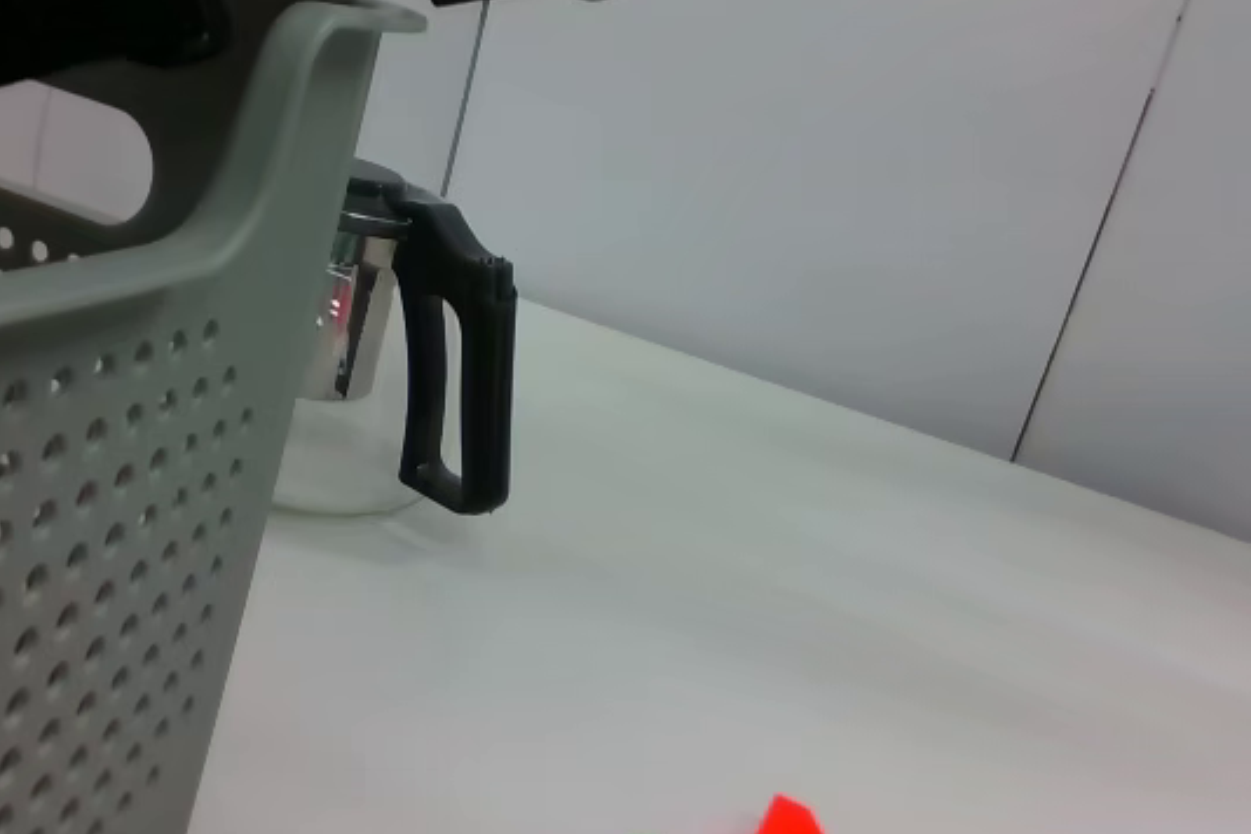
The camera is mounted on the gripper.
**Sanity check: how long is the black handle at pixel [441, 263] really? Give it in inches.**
4 in

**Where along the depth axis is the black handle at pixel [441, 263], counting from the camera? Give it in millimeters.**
482 mm

